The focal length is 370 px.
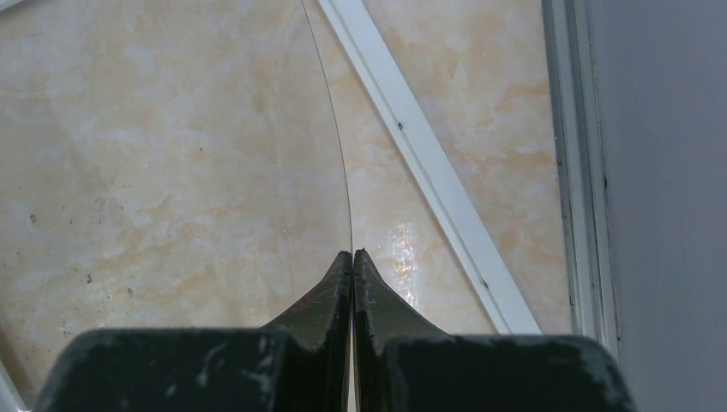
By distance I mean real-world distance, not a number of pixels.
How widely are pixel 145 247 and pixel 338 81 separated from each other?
0.591 ft

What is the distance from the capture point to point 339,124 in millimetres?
266

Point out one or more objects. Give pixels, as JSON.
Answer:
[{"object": "clear pane", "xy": [341, 172]}]

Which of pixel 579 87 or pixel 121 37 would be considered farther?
pixel 579 87

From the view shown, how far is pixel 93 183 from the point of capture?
0.845 feet

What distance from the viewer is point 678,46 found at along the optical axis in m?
0.246

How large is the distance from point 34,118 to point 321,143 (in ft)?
0.661

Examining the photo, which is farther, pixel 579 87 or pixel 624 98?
pixel 579 87

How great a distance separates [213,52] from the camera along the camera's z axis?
0.864 ft

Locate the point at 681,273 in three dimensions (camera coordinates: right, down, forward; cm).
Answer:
(22.4, 4.6, 25.8)

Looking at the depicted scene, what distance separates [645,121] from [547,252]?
12.7cm

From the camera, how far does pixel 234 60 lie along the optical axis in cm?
26.4

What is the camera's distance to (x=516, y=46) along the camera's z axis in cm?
27.5

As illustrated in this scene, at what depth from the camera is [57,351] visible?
0.253 meters

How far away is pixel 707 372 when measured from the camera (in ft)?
0.803

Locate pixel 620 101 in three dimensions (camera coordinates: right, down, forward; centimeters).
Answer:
(21.1, -8.8, 30.1)

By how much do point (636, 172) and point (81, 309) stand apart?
0.426m

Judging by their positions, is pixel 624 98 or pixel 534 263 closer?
pixel 534 263
